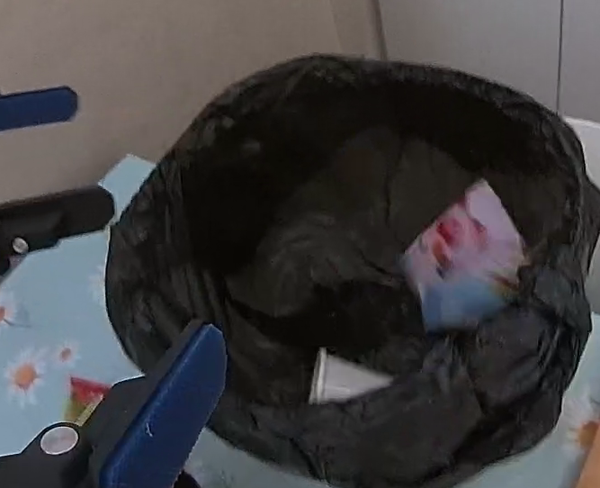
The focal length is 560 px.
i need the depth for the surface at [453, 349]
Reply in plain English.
About 187 millimeters from the camera.

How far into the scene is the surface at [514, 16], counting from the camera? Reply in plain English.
The surface at [514, 16] sits about 1160 millimeters away.

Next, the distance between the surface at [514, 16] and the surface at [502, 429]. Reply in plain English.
Straight line: 1233 millimeters.

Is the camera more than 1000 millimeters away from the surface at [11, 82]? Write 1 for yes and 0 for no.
0

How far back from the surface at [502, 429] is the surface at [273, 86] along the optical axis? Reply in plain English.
Close to 174 millimeters.

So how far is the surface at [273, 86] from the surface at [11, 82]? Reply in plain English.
Estimated: 389 millimeters.

